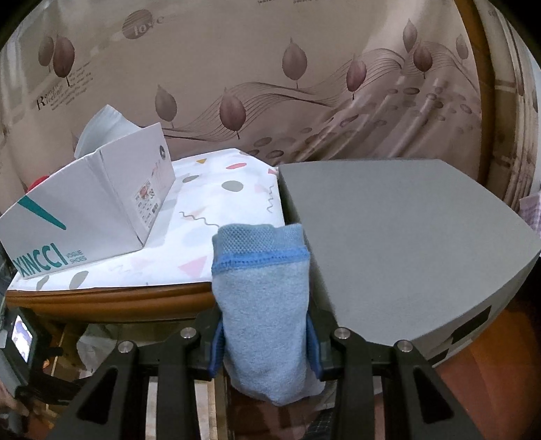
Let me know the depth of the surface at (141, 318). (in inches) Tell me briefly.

Close to 6.0 inches.

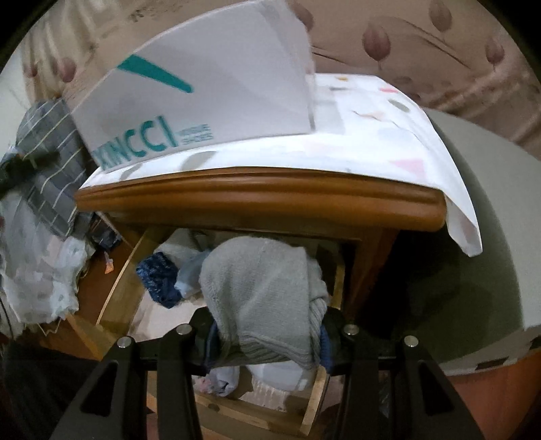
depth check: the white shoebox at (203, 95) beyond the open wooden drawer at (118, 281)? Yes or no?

No

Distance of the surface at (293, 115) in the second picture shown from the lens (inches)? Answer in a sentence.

I'd estimate 5.4 inches.

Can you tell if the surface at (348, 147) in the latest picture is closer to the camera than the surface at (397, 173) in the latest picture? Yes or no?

No

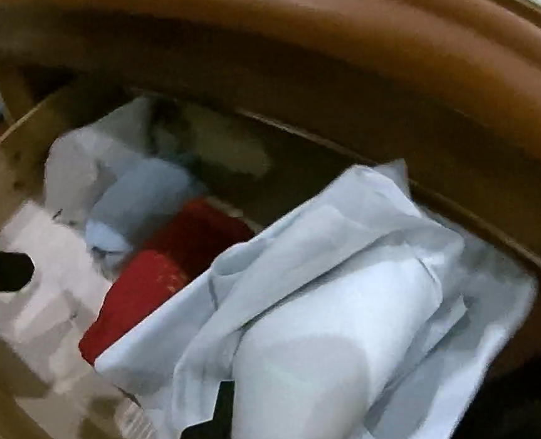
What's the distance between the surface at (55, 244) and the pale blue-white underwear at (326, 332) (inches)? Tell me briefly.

Best guess: 11.8 inches.

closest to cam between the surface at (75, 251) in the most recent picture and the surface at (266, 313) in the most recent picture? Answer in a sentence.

That would be the surface at (266, 313) in the most recent picture.

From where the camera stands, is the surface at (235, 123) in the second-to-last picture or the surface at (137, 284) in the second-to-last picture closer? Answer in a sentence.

It looks like the surface at (235, 123) in the second-to-last picture is nearer.

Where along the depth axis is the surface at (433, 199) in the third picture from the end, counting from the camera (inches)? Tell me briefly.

Maybe 10.9 inches.

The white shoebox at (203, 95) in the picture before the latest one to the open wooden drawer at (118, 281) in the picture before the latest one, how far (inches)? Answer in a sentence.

That's roughly 13.3 inches.

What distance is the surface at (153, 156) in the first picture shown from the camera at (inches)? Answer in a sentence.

The surface at (153, 156) in the first picture shown sits about 10.7 inches away.

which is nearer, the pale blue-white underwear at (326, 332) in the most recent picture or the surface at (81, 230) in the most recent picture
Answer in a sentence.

It's the pale blue-white underwear at (326, 332) in the most recent picture.

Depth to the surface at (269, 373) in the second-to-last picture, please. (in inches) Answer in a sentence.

I'd estimate 8.2 inches.

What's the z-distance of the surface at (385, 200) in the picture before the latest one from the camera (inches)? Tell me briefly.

Depth: 4.0 inches.

